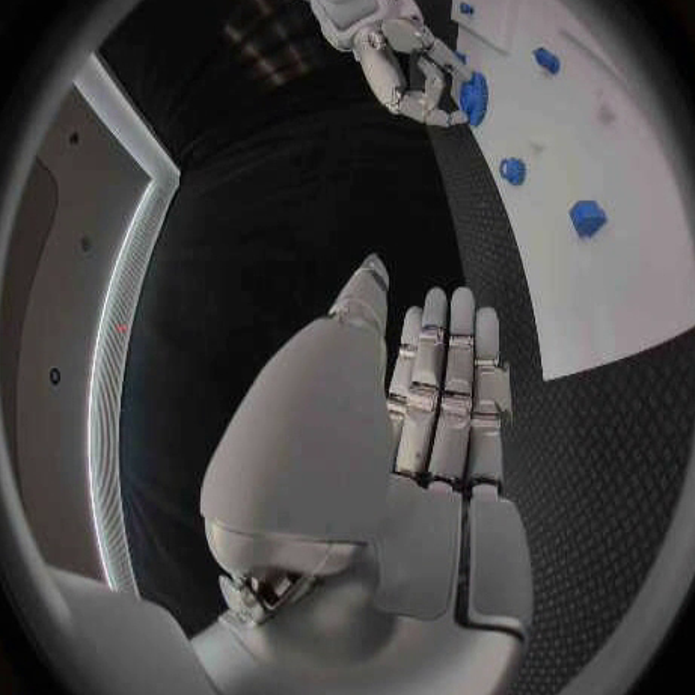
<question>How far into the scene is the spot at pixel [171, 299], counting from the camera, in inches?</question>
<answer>32.3 in.</answer>
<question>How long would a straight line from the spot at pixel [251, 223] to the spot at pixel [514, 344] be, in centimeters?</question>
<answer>102.7 cm.</answer>
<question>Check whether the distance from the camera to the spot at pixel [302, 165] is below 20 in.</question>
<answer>No.</answer>
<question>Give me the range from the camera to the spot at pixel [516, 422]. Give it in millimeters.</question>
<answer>150 mm.</answer>
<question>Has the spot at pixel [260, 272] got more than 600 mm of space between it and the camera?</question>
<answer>Yes.</answer>
